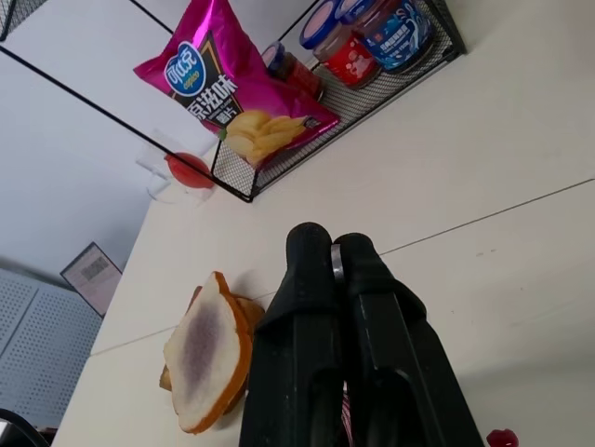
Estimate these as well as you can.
Looking at this photo, what's the depth of pixel (533, 103) in centimeters? Answer in JSON.
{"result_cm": 24.2}
is pixel (367, 129) behind pixel (514, 80) depth-wise
Answer in JSON.
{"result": true}
What's the distance from my viewpoint to pixel (386, 203) in centimeters? Answer in JSON.
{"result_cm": 29.9}
Depth-wise, how much farther is pixel (232, 210) than pixel (417, 182) in centimeters? Answer in JSON.
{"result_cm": 23.9}
Tell me if pixel (230, 366) is nearer to the camera than 10 cm. Answer in JSON.
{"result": false}
